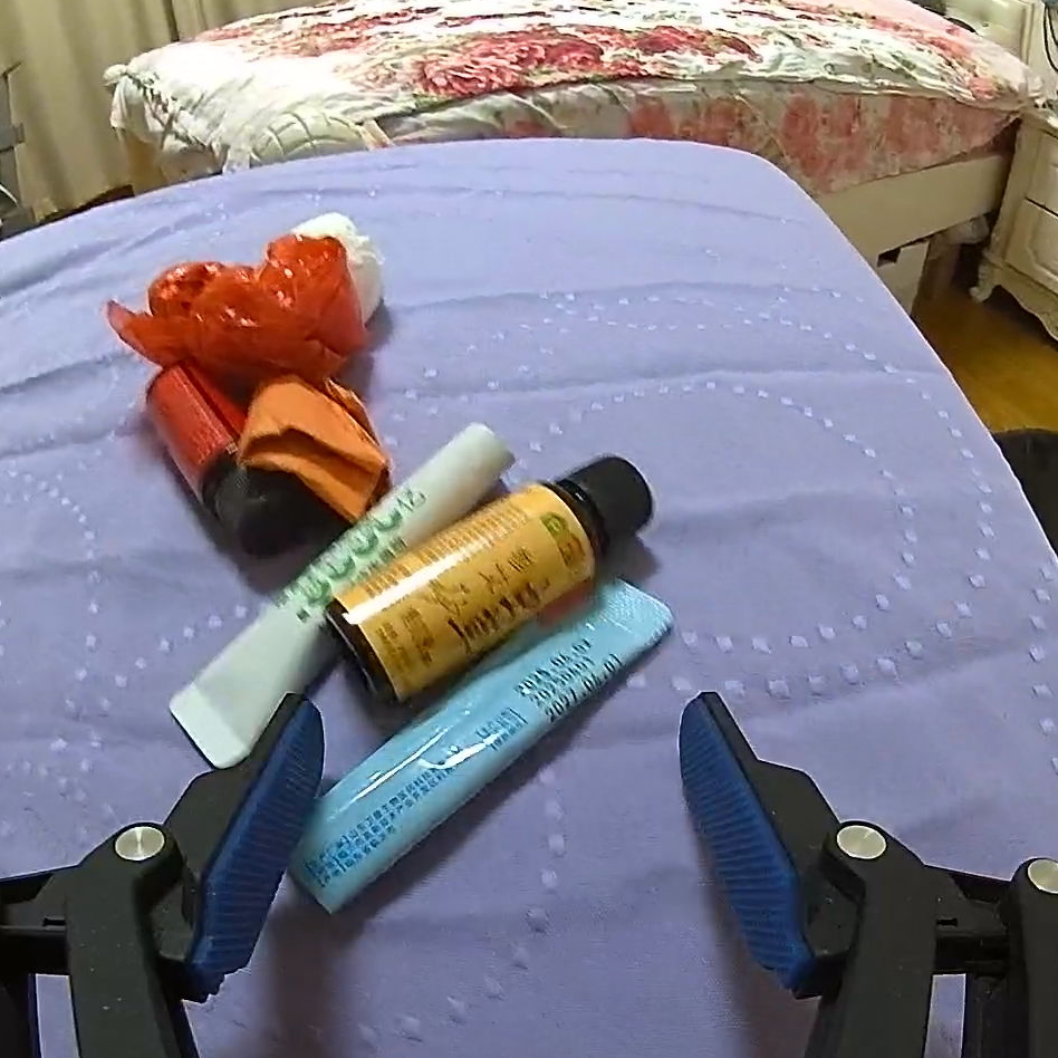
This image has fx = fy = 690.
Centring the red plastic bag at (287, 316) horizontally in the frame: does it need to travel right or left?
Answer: Right.
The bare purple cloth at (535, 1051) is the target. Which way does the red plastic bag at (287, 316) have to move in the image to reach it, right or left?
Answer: Right.
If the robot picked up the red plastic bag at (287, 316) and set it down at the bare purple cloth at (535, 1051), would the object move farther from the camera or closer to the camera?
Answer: Closer.
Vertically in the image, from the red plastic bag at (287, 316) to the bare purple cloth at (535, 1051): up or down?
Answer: Down.
